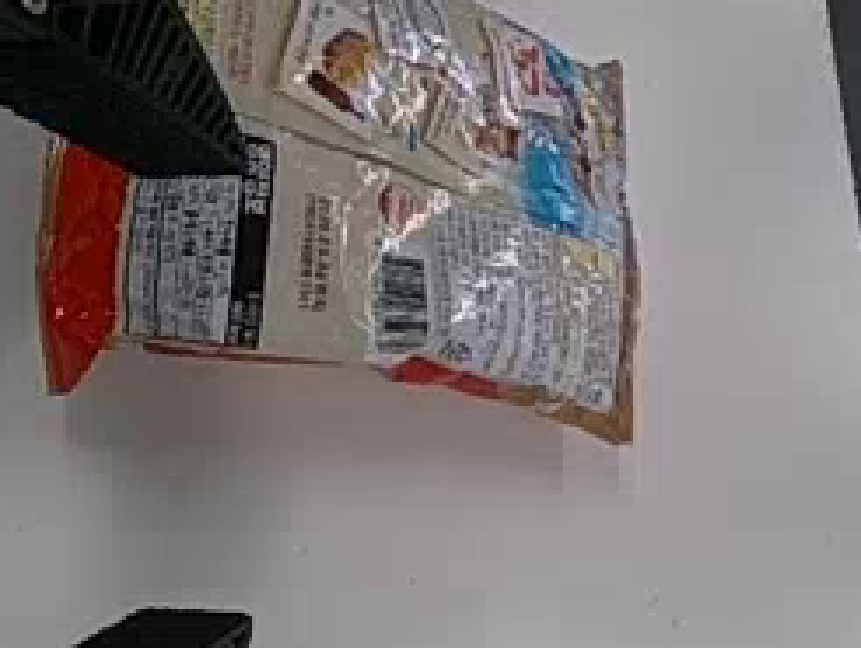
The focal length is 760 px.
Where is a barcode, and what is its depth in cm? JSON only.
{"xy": [400, 302], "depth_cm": 23.1}
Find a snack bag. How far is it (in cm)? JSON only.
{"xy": [411, 246], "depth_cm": 23.7}
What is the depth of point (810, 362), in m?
0.446
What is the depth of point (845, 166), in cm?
51.9
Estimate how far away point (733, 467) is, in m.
0.388
